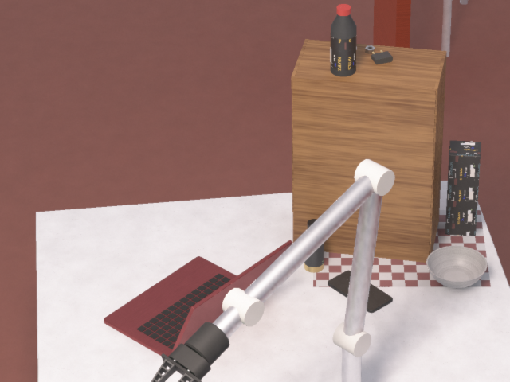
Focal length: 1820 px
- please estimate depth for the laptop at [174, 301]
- 4.0 m
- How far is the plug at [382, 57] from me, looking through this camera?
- 4.0 m
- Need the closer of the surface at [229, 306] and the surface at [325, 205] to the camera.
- The surface at [229, 306]
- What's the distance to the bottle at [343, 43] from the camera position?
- 3.9 m
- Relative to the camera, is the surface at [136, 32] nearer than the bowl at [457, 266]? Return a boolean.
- False
